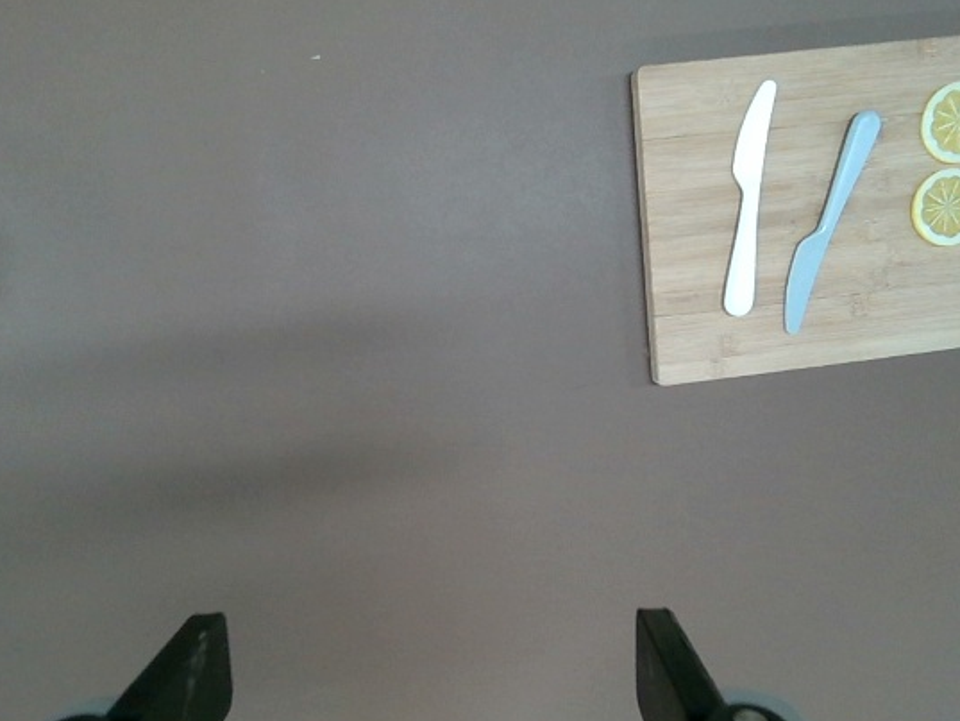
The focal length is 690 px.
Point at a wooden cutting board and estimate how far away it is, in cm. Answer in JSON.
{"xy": [892, 296], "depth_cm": 54.1}
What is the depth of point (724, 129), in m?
0.509
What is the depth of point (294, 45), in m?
0.490
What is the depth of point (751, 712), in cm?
10.5
